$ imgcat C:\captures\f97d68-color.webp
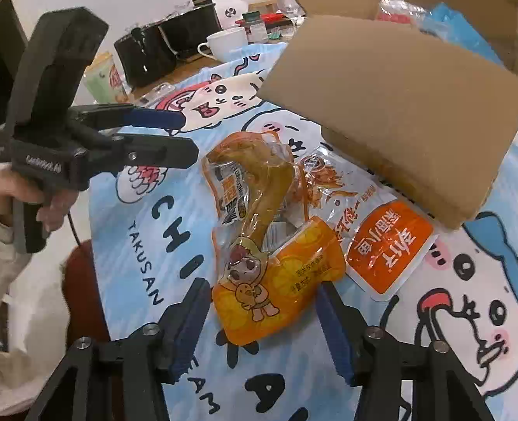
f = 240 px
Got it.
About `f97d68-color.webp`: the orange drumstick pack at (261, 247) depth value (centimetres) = 13
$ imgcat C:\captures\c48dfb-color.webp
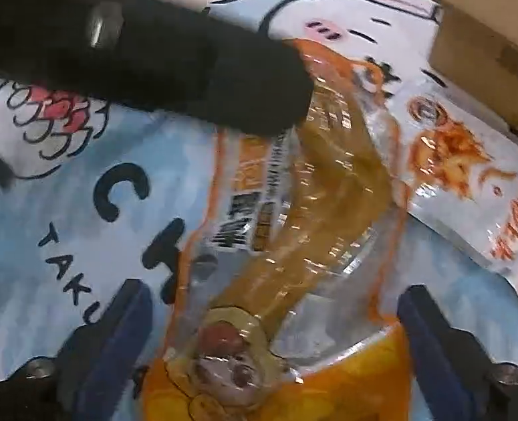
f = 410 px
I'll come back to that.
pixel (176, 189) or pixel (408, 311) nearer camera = pixel (408, 311)
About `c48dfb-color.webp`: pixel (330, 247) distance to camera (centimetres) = 12
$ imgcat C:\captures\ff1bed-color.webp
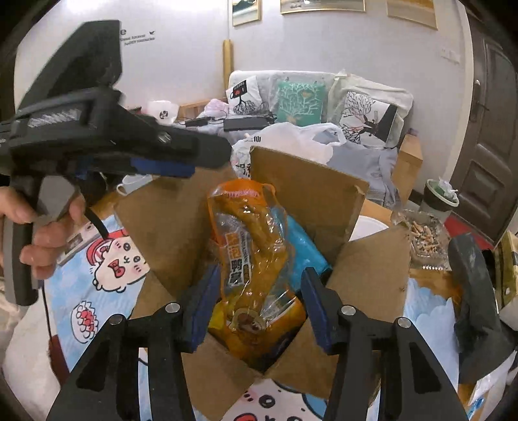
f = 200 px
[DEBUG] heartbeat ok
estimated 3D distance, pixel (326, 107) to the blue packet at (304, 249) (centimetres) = 152
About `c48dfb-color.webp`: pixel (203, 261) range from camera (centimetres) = 13
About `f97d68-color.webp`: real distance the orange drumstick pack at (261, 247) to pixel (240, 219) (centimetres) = 3
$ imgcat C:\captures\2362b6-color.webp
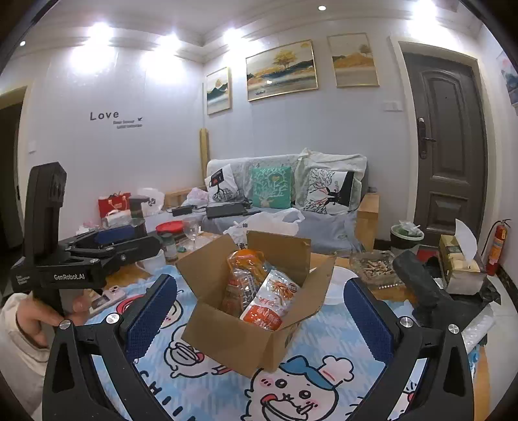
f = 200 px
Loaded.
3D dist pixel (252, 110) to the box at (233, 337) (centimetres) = 221
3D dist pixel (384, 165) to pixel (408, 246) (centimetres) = 72
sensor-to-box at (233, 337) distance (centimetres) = 24
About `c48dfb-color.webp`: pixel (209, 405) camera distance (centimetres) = 11
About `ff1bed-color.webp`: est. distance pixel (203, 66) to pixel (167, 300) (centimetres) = 235
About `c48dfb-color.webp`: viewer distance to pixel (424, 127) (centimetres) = 16
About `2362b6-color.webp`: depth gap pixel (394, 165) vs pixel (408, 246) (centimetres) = 26
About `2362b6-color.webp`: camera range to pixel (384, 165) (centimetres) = 141
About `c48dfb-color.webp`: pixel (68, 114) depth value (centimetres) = 17
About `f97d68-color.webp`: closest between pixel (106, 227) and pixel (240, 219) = pixel (240, 219)
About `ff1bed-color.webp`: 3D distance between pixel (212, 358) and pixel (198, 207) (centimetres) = 15
